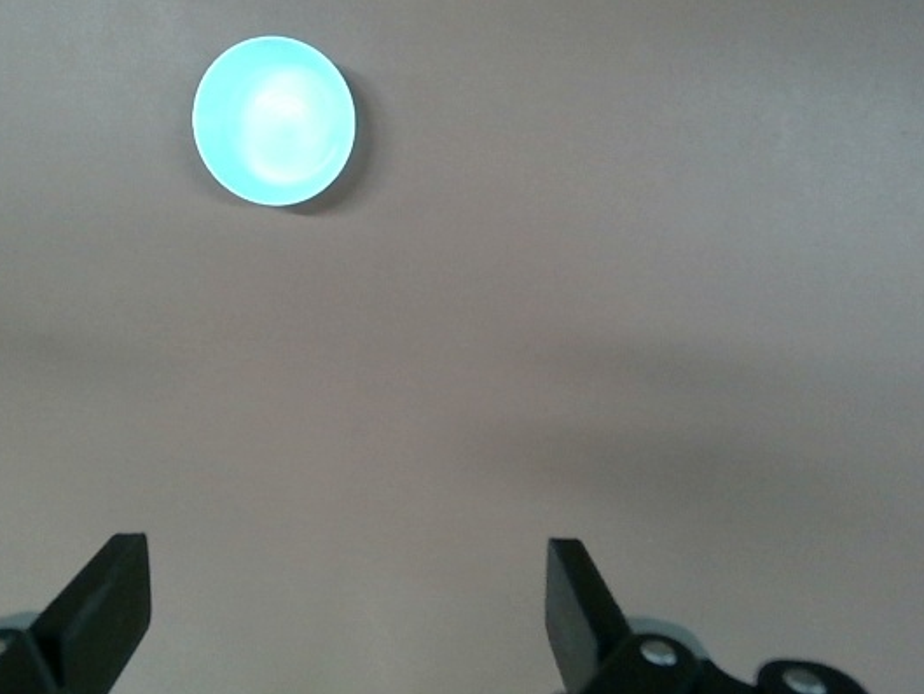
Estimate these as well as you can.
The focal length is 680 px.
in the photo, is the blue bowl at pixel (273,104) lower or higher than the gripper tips In the photo, the blue bowl at pixel (273,104) appears higher than the gripper tips.
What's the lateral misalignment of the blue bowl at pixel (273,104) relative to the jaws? Maybe 84 mm to the left.
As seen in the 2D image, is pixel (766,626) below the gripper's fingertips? Yes.
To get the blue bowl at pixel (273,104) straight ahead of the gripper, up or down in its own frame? The gripper should go up.
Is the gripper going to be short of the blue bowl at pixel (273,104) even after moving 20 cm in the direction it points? yes
